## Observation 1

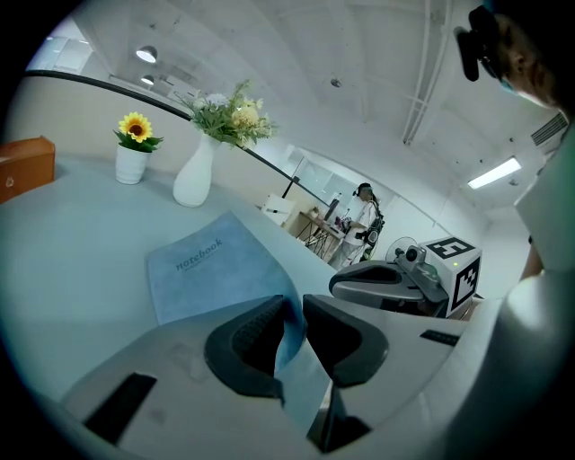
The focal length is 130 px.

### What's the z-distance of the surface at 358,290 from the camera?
about 0.13 m

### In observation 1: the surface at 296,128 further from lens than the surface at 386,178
yes

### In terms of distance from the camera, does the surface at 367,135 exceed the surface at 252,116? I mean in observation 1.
yes

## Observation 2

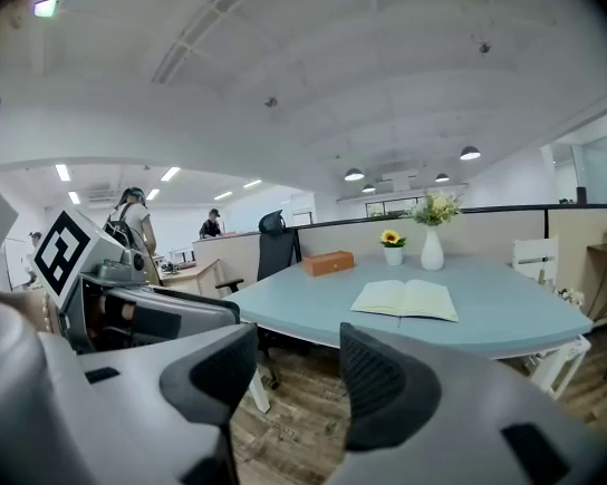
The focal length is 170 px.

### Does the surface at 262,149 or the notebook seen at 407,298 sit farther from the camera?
the surface at 262,149

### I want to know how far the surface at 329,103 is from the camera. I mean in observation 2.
about 2.95 m

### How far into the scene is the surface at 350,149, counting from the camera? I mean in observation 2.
about 4.71 m

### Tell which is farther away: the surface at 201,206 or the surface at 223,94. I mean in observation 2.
the surface at 201,206

